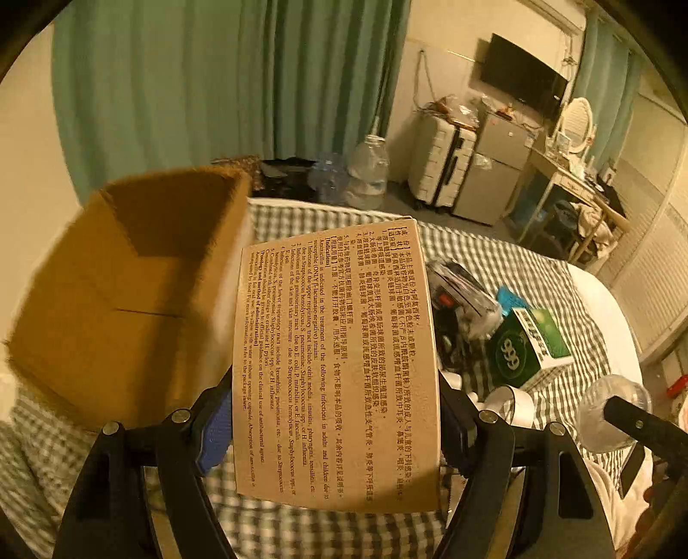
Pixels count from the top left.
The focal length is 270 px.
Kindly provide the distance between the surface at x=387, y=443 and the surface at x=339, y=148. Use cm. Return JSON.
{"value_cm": 199.2}
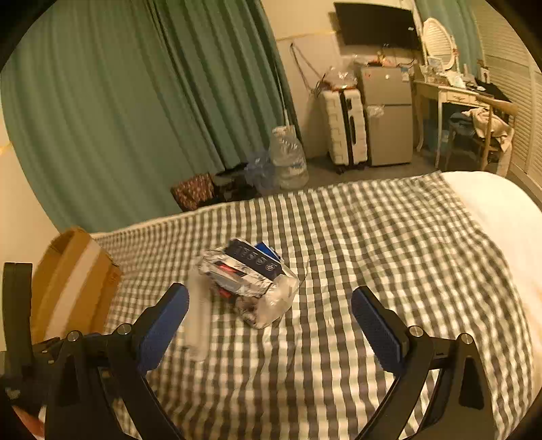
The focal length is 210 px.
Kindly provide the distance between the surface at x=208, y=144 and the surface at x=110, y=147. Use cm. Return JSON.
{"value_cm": 107.1}
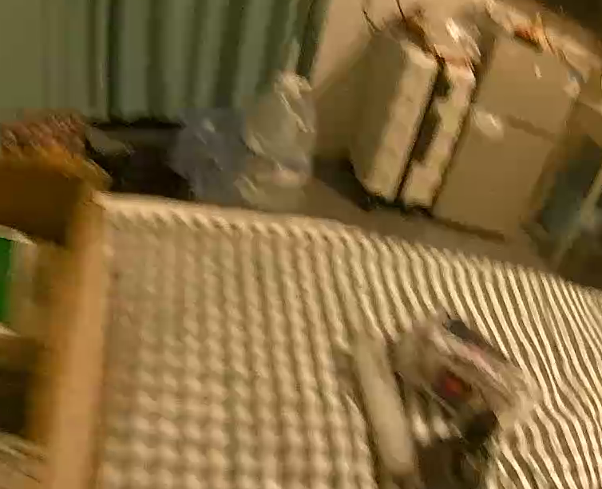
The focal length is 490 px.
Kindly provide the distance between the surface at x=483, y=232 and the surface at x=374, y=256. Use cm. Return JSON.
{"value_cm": 150.8}
